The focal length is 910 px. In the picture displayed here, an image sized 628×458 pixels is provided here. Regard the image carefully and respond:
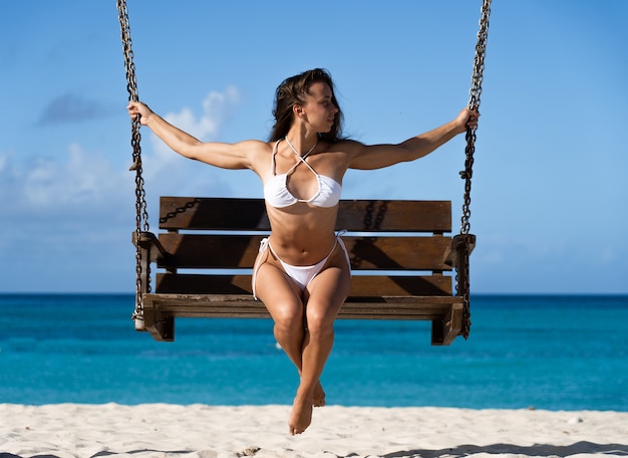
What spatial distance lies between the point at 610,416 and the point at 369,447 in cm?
361

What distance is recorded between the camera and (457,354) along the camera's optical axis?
22.3m

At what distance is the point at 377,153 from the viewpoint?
4.93 metres

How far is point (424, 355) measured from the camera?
22.1 m

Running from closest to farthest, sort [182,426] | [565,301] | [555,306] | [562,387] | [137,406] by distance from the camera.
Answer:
1. [182,426]
2. [137,406]
3. [562,387]
4. [555,306]
5. [565,301]

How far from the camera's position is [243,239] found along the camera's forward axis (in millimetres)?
6020

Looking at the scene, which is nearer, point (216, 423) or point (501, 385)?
point (216, 423)

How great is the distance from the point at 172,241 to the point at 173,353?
16756 millimetres

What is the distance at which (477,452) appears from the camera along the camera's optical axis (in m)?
6.39

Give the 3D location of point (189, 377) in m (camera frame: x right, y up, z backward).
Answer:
(-2.29, -2.72, -16.78)

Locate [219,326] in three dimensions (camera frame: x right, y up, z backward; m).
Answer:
(-3.43, -3.54, -33.09)

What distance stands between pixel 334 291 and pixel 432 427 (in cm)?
404

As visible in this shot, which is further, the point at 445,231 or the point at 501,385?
the point at 501,385

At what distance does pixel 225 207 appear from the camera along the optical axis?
239 inches

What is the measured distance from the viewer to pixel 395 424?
27.7 ft

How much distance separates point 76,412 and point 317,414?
7.61 ft

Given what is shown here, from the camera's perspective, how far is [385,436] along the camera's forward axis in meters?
7.38

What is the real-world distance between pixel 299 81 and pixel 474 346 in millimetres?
21079

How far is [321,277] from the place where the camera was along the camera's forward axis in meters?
4.64

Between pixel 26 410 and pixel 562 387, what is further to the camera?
pixel 562 387

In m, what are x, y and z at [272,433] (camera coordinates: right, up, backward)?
(-0.34, -1.69, -7.57)

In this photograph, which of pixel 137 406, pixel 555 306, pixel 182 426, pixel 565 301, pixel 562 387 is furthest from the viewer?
pixel 565 301

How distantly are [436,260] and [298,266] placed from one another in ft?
4.91
